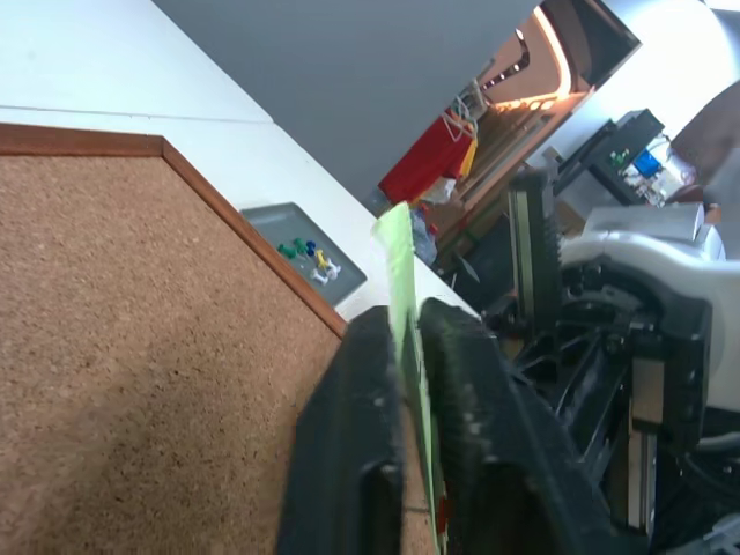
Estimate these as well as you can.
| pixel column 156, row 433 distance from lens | 14.4cm. |
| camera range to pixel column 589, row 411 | 10.3cm. |
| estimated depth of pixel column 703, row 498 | 15.1cm. |
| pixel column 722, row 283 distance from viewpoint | 12.7cm. |
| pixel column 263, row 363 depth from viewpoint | 20.4cm. |
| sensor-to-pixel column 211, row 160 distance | 34.7cm. |
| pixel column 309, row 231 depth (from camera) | 37.9cm. |
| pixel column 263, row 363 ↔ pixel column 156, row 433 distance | 6.4cm. |
